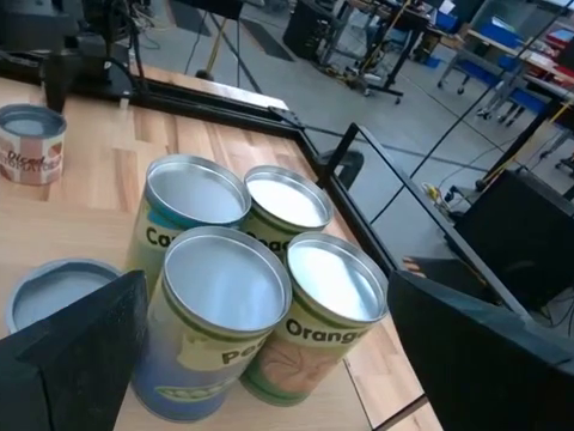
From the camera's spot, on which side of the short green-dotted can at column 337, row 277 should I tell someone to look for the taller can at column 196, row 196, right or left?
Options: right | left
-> left
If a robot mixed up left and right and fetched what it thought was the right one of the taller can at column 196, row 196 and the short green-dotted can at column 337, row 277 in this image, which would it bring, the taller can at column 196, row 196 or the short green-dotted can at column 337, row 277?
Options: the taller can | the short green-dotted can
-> the taller can
